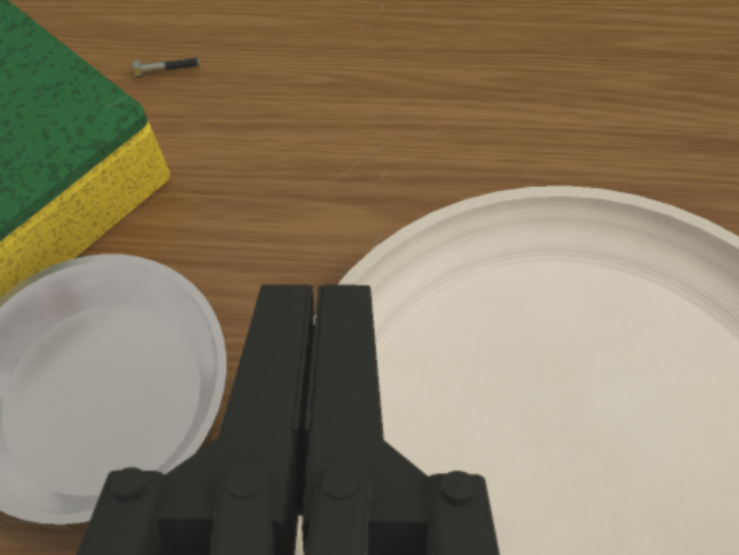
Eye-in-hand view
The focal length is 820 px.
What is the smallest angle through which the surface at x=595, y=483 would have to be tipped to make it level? 0 deg.
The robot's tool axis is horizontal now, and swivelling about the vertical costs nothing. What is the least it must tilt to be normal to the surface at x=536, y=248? 58 deg.
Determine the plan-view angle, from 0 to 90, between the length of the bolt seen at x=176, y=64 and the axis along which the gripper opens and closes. 8 deg.
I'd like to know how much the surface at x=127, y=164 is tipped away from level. 90 deg.
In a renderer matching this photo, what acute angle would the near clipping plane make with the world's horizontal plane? 28 deg.
